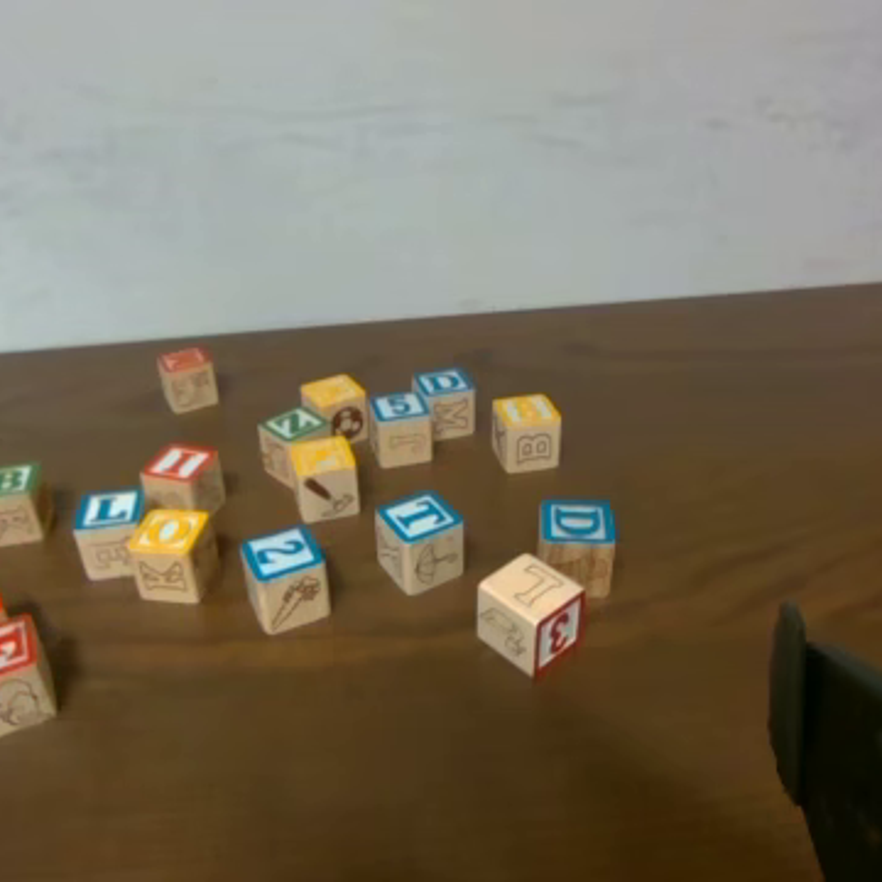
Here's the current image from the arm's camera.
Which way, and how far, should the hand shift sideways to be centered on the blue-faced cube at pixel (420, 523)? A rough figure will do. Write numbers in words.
Right by two centimetres.

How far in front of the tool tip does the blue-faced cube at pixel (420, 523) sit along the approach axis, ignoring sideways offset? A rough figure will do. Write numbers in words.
Twenty-three centimetres.

